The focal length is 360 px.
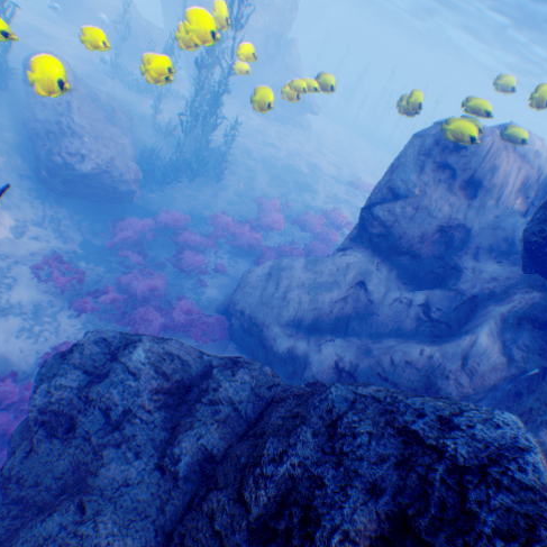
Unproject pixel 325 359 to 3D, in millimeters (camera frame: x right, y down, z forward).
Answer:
(1165, 1910, 7853)

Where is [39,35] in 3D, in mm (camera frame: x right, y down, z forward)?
(-13686, -14061, 22457)

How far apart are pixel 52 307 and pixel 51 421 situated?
270 inches

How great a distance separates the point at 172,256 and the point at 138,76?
16.6 metres

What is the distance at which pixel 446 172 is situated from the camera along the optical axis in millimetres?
8489

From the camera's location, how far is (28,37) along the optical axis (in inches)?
836

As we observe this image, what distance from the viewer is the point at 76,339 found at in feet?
32.8

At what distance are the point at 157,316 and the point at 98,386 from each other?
246 inches

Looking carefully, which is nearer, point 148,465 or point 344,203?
point 148,465

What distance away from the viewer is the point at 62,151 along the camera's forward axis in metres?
12.5

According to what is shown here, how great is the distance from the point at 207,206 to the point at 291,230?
162 inches

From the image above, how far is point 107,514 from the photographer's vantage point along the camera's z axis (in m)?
3.43

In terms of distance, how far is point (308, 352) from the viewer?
27.4 ft

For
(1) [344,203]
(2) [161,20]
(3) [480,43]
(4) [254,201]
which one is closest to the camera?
(4) [254,201]

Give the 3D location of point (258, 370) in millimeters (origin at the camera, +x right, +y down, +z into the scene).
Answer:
(-182, 1316, 4907)

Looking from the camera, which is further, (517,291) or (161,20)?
(161,20)

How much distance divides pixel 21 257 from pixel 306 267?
821 centimetres

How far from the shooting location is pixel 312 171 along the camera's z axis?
2347 centimetres

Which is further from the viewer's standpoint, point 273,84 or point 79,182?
point 273,84

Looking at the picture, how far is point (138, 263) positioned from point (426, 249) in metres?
9.52

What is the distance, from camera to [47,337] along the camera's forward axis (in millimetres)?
9634

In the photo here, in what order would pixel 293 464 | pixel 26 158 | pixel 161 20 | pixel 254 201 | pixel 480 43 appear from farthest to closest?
pixel 161 20 → pixel 480 43 → pixel 254 201 → pixel 26 158 → pixel 293 464

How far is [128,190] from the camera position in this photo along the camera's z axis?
1435 cm
